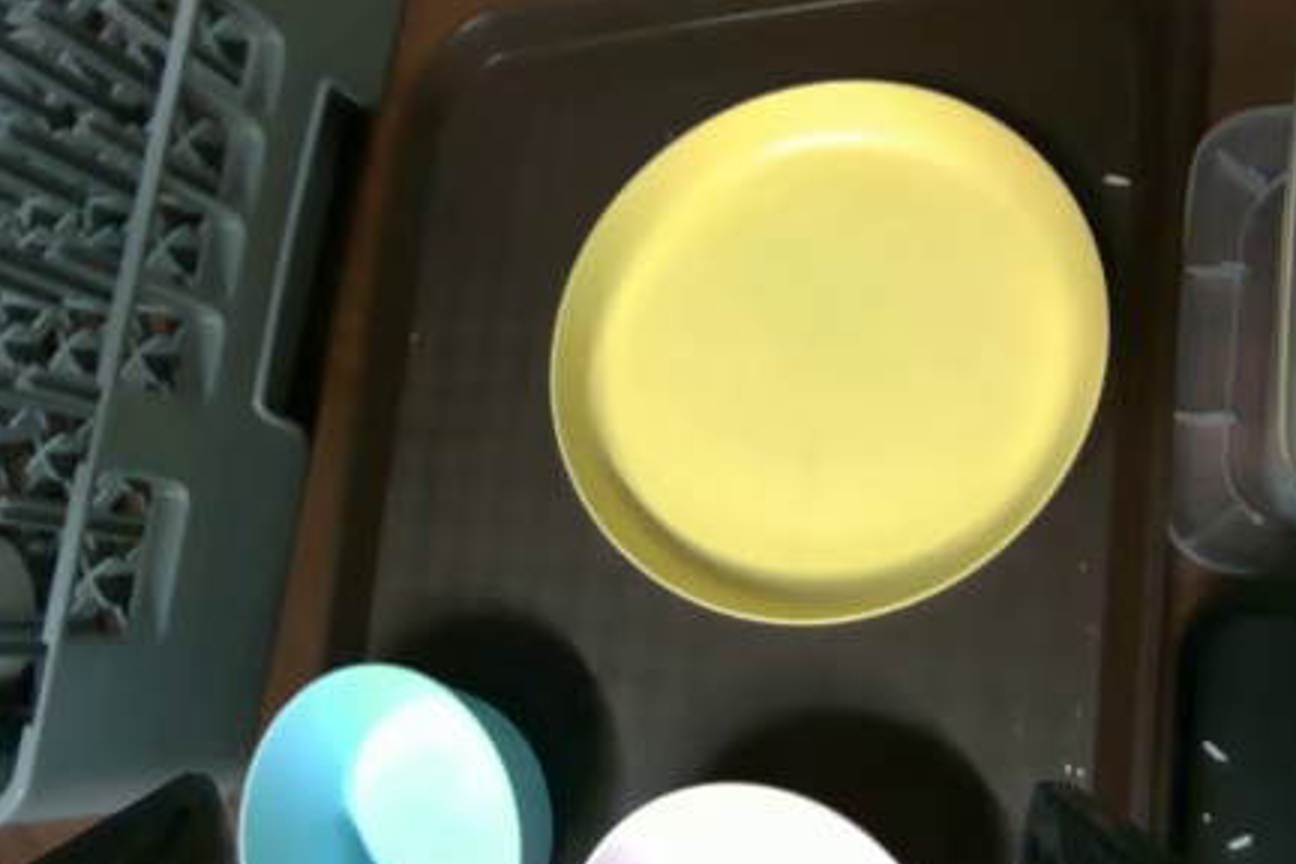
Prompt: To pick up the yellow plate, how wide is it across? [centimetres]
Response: 18.5 cm

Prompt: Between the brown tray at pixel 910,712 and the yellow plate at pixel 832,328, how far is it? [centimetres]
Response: 13.2 cm

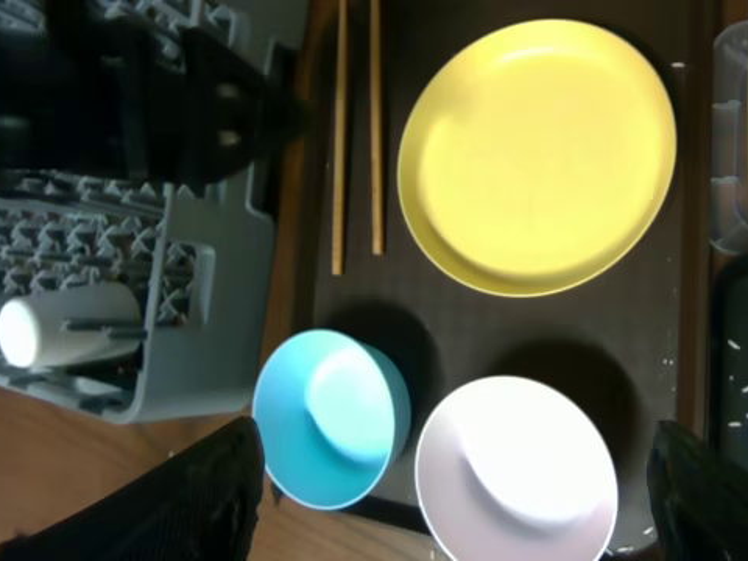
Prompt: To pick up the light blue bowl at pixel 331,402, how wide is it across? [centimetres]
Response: 11.5 cm

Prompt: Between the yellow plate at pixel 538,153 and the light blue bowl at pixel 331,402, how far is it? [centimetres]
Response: 24.3 cm

